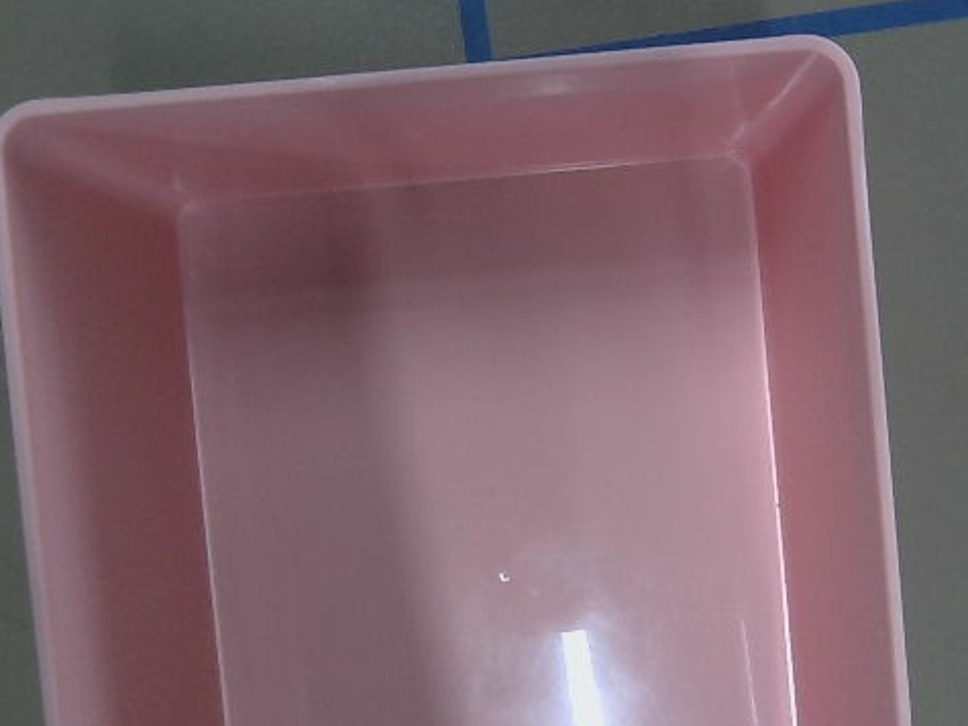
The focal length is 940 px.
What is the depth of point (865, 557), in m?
0.286
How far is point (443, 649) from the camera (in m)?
0.368
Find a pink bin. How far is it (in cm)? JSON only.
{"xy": [447, 396], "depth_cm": 36.6}
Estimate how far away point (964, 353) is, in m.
0.372
